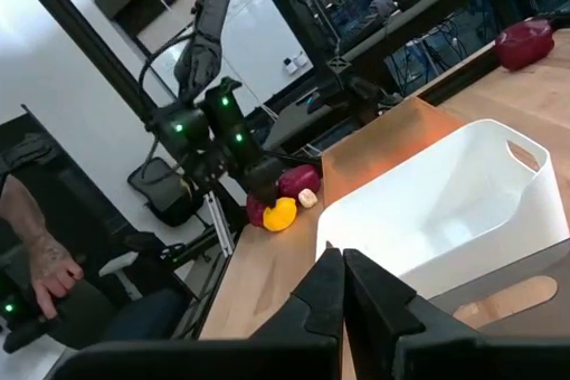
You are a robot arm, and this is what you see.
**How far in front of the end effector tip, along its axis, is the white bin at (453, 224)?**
roughly 25.8 centimeters

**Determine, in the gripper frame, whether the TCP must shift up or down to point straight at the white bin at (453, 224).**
down

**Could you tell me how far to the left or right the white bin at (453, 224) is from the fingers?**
13.5 centimeters to the right

